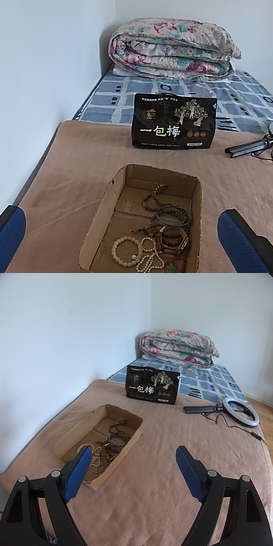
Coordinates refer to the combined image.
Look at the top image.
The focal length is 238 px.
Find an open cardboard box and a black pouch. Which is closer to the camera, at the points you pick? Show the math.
Open cardboard box: pixel (95, 233), depth ≈ 38.3 cm
Black pouch: pixel (174, 120), depth ≈ 63.4 cm
Compare the depths: 38.3 < 63.4
Closer to the camera: open cardboard box
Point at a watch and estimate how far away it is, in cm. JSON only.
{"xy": [174, 242], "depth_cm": 40.0}
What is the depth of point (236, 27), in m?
1.451
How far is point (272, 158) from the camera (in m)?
0.622
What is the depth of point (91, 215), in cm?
45.9
